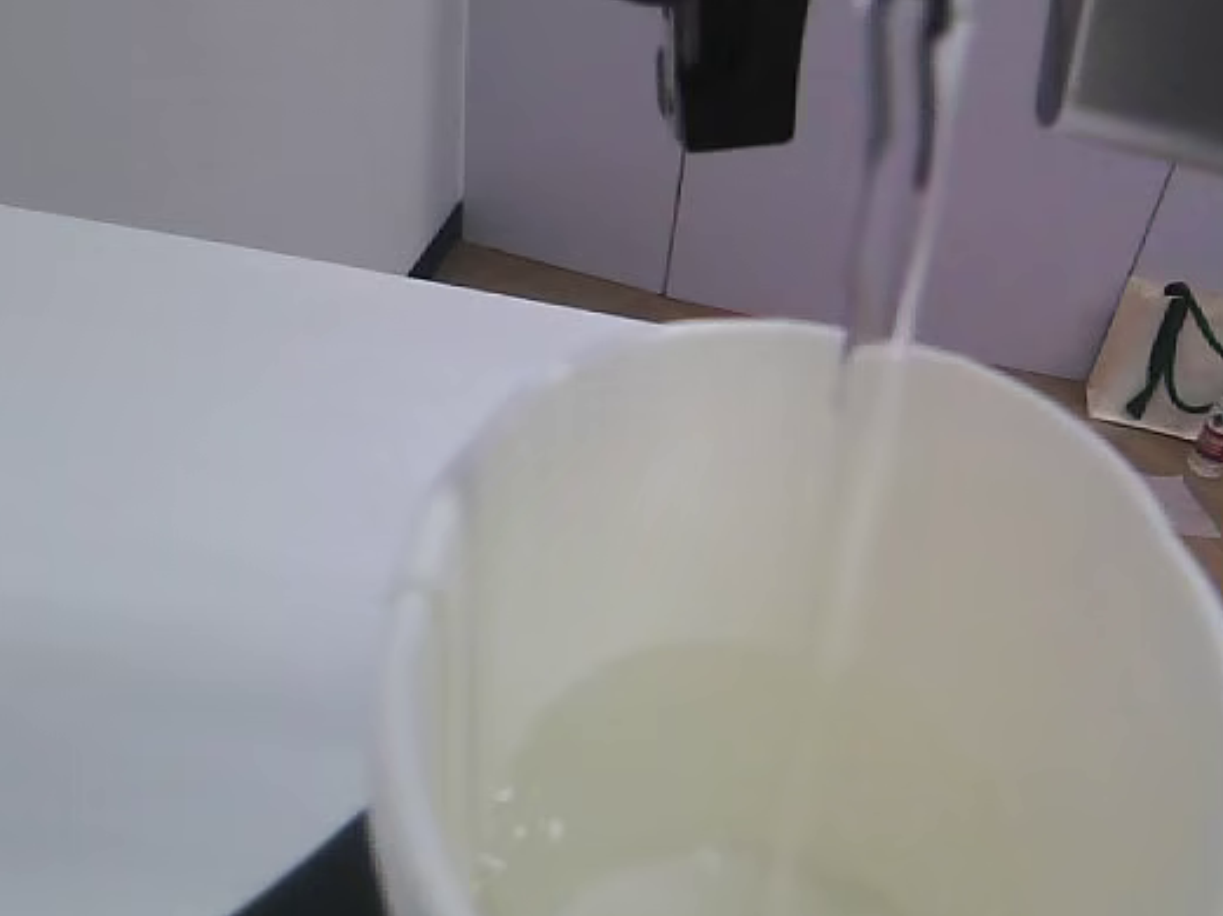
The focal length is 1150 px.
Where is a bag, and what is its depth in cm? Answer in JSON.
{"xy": [1163, 369], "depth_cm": 203.2}
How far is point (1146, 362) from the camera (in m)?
2.047
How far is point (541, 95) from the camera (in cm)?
190.3
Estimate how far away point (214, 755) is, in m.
0.271
